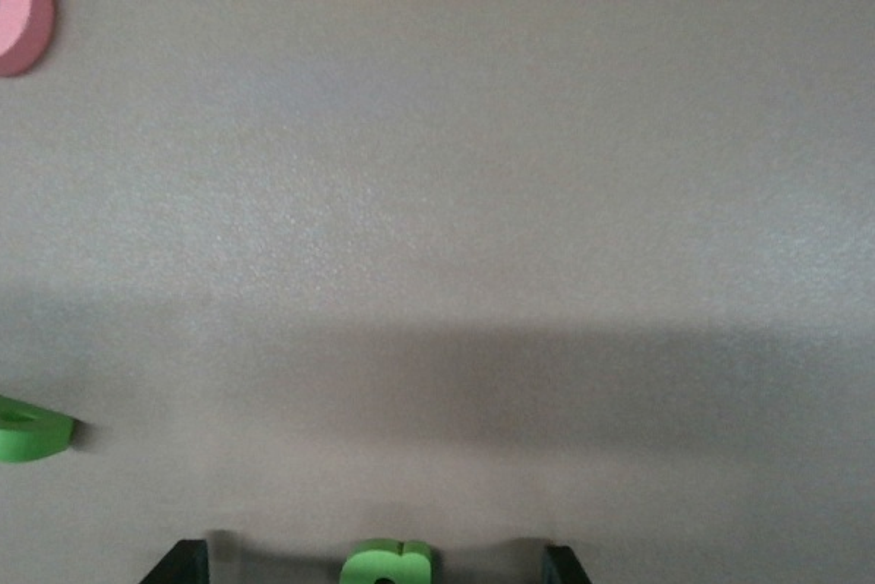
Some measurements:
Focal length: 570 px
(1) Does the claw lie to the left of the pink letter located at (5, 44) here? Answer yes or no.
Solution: no
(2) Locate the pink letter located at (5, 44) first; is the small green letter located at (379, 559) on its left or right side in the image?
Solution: right
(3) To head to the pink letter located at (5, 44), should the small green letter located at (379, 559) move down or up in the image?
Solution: up
